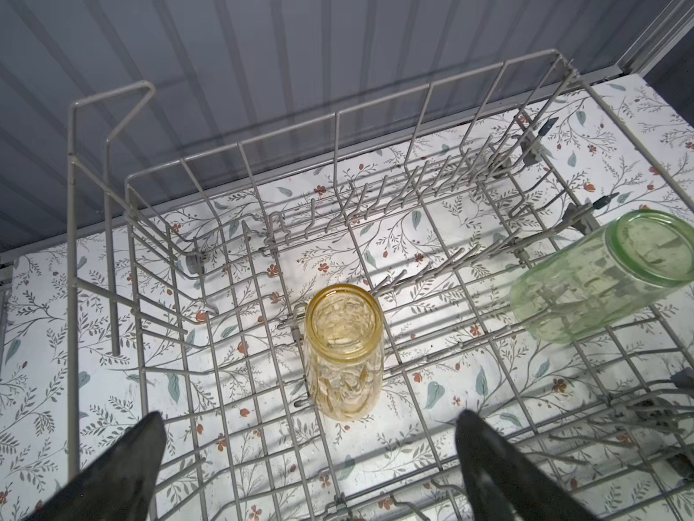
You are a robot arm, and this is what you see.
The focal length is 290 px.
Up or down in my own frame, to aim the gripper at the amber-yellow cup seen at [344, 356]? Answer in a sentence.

To aim directly at the amber-yellow cup seen at [344, 356], the end effector must shift, in its own frame, down.

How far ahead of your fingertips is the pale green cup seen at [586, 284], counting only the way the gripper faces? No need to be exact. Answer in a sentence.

Depth-wise, along the approach, the pale green cup seen at [586, 284] lies in front of the fingers by 15 cm.

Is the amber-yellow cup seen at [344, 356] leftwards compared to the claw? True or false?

false

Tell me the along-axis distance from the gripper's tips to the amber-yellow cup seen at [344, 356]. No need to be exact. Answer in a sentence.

Depth-wise, along the approach, the amber-yellow cup seen at [344, 356] lies in front of the fingers by 9 cm.

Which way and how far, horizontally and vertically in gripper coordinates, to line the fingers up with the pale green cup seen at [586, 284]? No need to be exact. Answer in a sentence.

The sideways and vertical offset from the gripper's axis to the pale green cup seen at [586, 284] is 24 cm right and 4 cm down.

